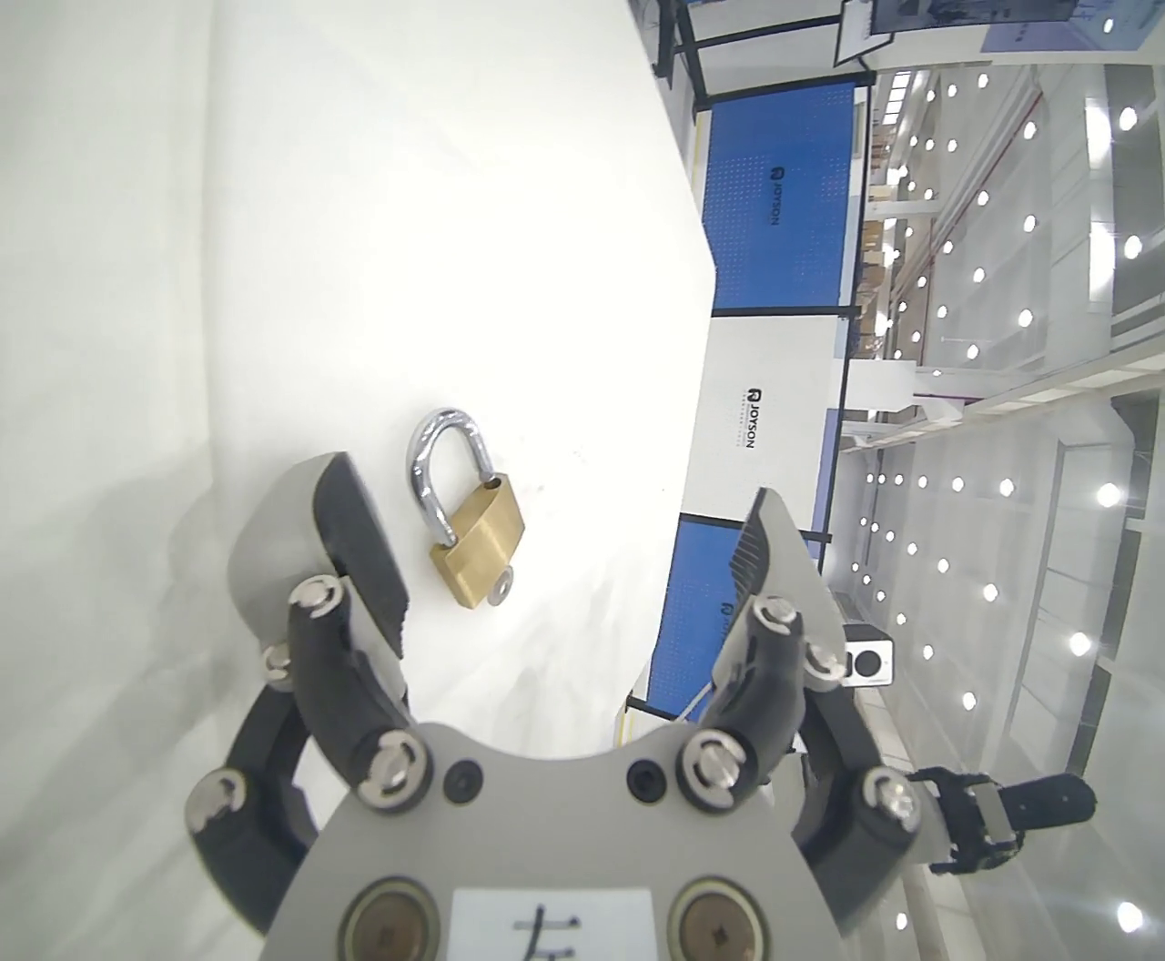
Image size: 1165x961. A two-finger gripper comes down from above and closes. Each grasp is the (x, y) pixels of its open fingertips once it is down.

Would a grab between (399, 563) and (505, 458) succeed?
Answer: Yes

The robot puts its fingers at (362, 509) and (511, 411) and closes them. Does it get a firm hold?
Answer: No

